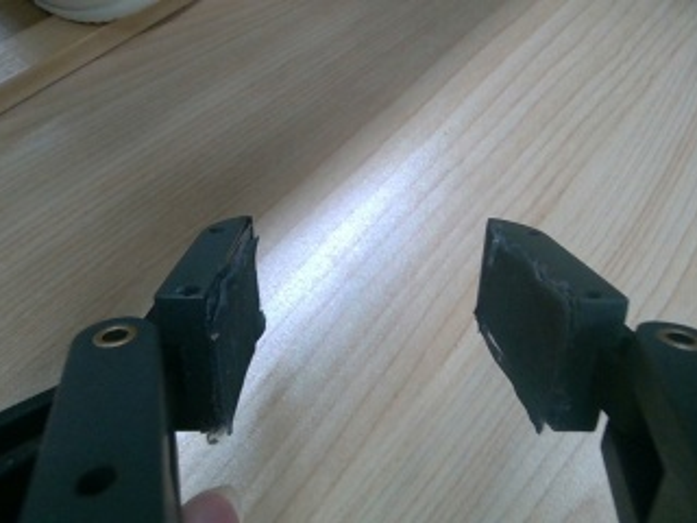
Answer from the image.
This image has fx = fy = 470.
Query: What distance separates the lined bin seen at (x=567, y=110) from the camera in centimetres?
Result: not in the image
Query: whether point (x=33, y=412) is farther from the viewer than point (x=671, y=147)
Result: nope
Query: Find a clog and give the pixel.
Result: not in the image
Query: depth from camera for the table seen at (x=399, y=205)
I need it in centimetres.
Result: roughly 16.8 cm
